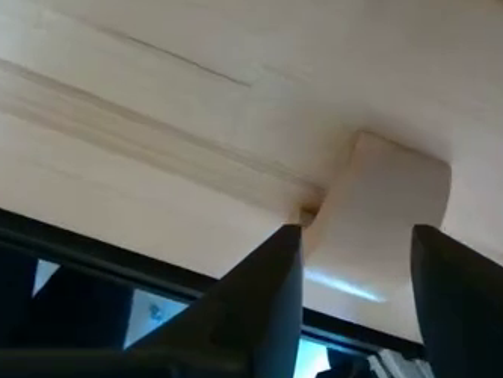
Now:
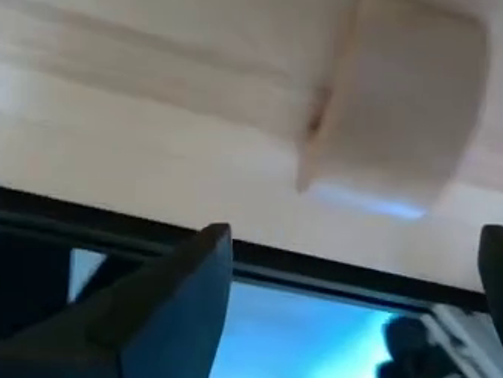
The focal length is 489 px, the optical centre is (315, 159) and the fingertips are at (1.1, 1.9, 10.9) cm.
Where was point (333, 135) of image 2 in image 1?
[330, 220]
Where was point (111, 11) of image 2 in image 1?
[136, 103]
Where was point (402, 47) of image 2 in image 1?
[386, 175]
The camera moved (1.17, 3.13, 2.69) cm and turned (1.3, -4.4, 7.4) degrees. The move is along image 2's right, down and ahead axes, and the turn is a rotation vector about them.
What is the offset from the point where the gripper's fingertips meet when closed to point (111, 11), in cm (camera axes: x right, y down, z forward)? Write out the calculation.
Same point in image 1: (136, 103)
Lens distortion: small
Without the rotation = (136, 103) rotated by (-1.3, 4.4, -7.4) degrees = (173, 136)
Shift in y = 136 − 11 = 125 px
Pixels from centre = 136 − 159 = -23 px
Depth = (focal length × move down − pixels from centre × move ahead) / shift = (489 × 3.13 − (-23) × 2.69) / 125 = (1530.57 − (-61.87)) / 125 = 1592.44 / 125 = 12.7 cm
Right of the camera = (x − centre x) × depth / focal length = (111 − 315) × 12.7 / 489 = -5.3 cm
Down from the camera = (y − centre y) × depth / focal length = (11 − 159) × 12.7 / 489 = -3.8 cm
From the fingertips = (right, down, depth) − fingertips = (-5.3, -3.8, 12.7) − (1.1, 1.9, 10.9) = (-6.4, -5.7, 1.8) cm
Is that point where the fingertips would close? no
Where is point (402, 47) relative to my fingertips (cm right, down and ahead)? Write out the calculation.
Same point in image 1: (386, 175)
Lens distortion: small
Without the rotation = (386, 175) rotated by (-1.3, 4.4, -7.4) degrees = (427, 175)
Shift in y = 175 − 47 = 128 px
Pixels from centre = 175 − 159 = 16 px
Depth = (focal length × move down − pixels from centre × move ahead) / shift = (489 × 3.13 − 16 × 2.69) / 128 = (1530.57 − 43.04) / 128 = 1487.53 / 128 = 11.6 cm
Right of the camera = (x − centre x) × depth / focal length = (402 − 315) × 11.6 / 489 = 2.1 cm
Down from the camera = (y − centre y) × depth / focal length = (47 − 159) × 11.6 / 489 = -2.7 cm
From the fingertips = (right, down, depth) − fingertips = (2.1, -2.7, 11.6) − (1.1, 1.9, 10.9) = (1.0, -4.6, 0.7) cm
Is that point where the fingertips would close? no
